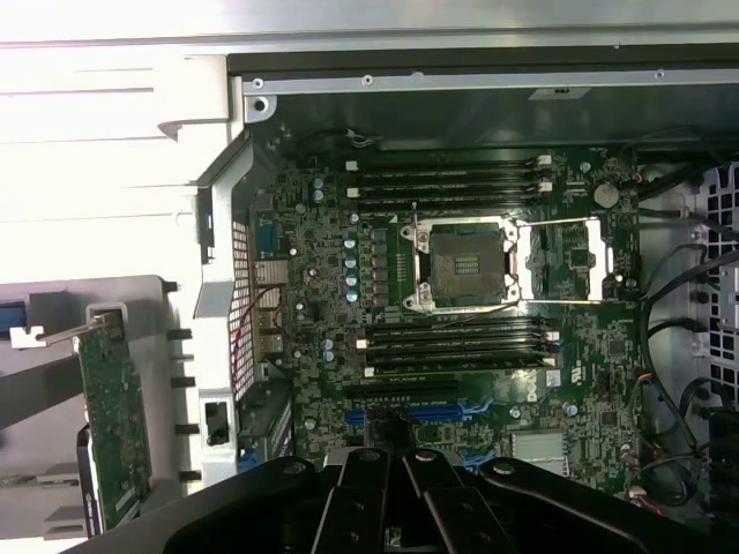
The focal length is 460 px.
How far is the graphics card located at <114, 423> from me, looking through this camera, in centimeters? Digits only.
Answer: 31.4
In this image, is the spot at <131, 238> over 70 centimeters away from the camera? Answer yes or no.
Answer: no
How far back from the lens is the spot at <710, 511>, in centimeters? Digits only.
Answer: 33.6
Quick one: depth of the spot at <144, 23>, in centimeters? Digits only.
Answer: 36.3
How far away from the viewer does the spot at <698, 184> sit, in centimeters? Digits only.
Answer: 37.8
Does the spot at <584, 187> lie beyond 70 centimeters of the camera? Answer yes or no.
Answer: no
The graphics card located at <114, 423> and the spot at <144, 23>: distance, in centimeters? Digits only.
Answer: 31.1
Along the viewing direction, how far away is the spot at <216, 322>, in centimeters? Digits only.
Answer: 20.5
